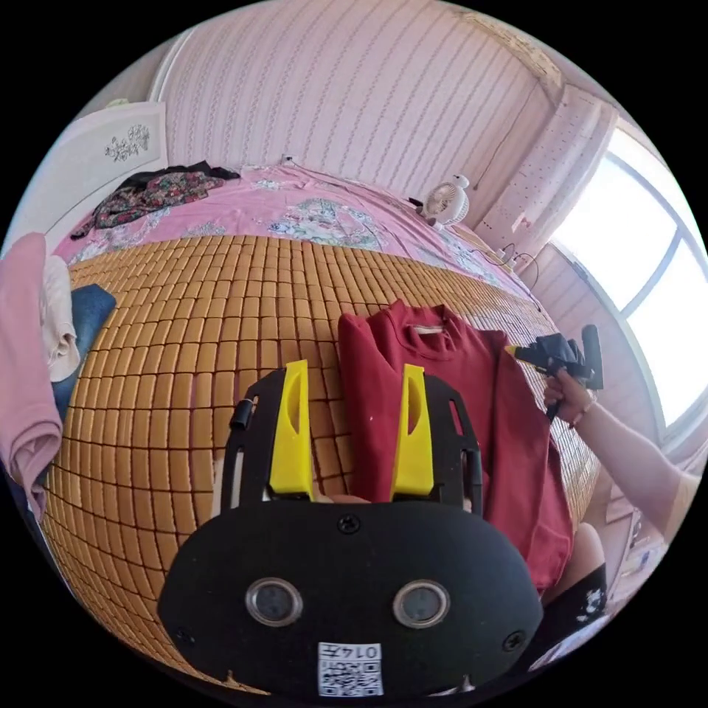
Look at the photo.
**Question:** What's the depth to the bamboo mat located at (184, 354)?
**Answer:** 20 centimetres.

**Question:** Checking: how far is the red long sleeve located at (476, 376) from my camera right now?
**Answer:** 35 centimetres.

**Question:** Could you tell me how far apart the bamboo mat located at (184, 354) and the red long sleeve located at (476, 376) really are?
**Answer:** 46 centimetres.

